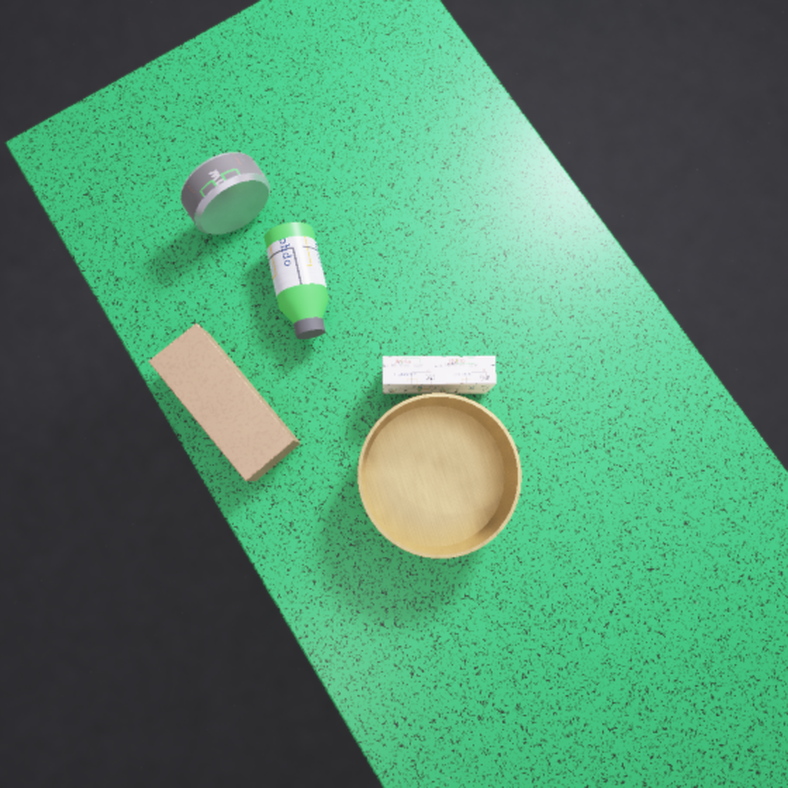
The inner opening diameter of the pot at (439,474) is 0.142 m.
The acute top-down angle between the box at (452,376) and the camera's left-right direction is 0°.
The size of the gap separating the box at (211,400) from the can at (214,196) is 0.097 m.
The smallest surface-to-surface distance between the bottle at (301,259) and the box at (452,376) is 0.066 m.
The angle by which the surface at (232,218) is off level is 90°.
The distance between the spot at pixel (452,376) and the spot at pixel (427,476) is 0.109 m.
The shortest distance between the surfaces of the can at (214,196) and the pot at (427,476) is 0.258 m.
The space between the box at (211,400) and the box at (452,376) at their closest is 0.098 m.
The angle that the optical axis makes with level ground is 81°.
